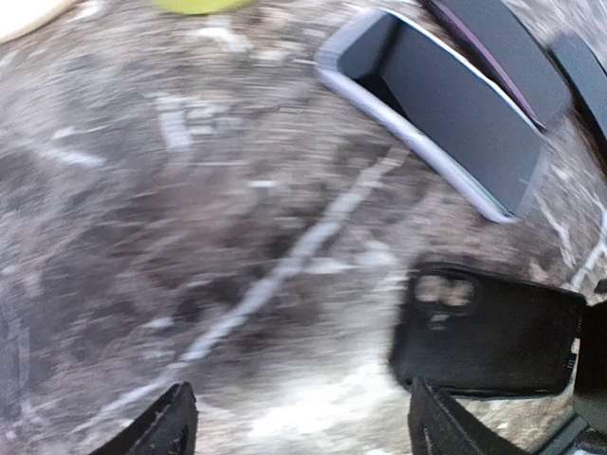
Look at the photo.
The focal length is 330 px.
Quick one: depth of pixel (115,25), in mm? 180
how far away is pixel (115,25) from pixel (309,439)
In mm, please. 303
Tell me the distance from the viewpoint to pixel (303,350). In mm, please. 164
the camera and pixel (349,260) less than 100 millimeters apart? Nope.
What depth would a depth sensor at the camera report for pixel (309,439), in mm? 159
i need the depth for pixel (215,184)
In mm, please. 171
What's the distance to pixel (452,277) from the camera position, in mm? 171
